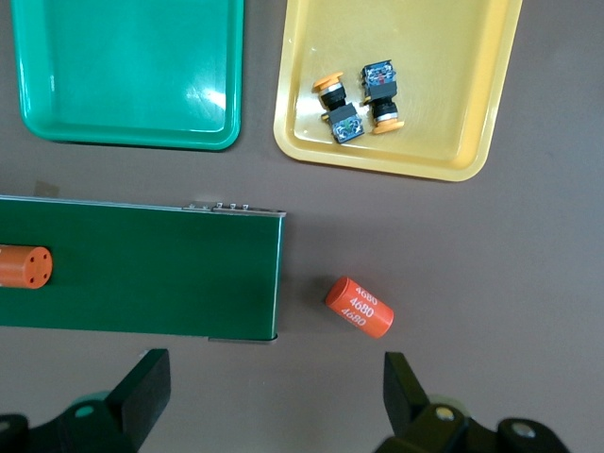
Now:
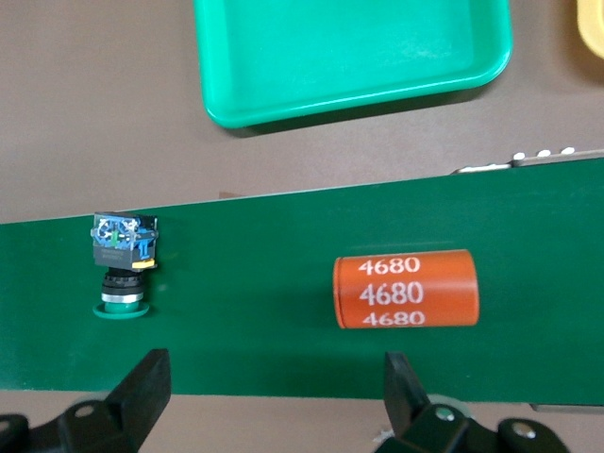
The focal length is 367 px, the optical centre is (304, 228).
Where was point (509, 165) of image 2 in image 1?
[211, 209]
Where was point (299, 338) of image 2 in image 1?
[78, 295]
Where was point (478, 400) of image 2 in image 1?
[180, 335]
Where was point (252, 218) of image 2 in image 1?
[48, 216]
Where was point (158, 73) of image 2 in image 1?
out of view
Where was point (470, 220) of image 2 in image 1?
[185, 237]
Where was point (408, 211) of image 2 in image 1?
[150, 227]
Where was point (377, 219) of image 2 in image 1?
[132, 229]
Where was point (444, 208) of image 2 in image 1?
[171, 228]
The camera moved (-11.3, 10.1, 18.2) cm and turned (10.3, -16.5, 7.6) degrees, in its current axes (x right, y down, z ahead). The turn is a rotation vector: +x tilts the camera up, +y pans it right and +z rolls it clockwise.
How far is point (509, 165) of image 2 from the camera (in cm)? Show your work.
In image 1: (211, 209)
Lens distortion: small
Without the rotation = (211, 209) rotated by (-10.3, 16.5, -7.6) degrees = (321, 280)
Shift in x = 321 − 509 = -188 px
Pixels from centre = 321 − 304 = 17 px
Depth = (focal length × move right − pixels from centre × move ahead) / shift = (367 × (-11.3) − 17 × 18.2) / (-188) = (-4147.1 − 309.4) / (-188) = -4456.5 / (-188) = 23.7 cm
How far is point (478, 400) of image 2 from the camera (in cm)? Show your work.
In image 1: (180, 335)
Lens distortion: small
Without the rotation = (180, 335) rotated by (-10.3, 16.5, -7.6) degrees = (305, 413)
Shift in x = 305 − 478 = -173 px
Pixels from centre = 305 − 304 = 1 px
Depth = (focal length × move right − pixels from centre × move ahead) / shift = (367 × (-11.3) − 1 × 18.2) / (-173) = (-4147.1 − 18.2) / (-173) = -4165.3 / (-173) = 24.1 cm
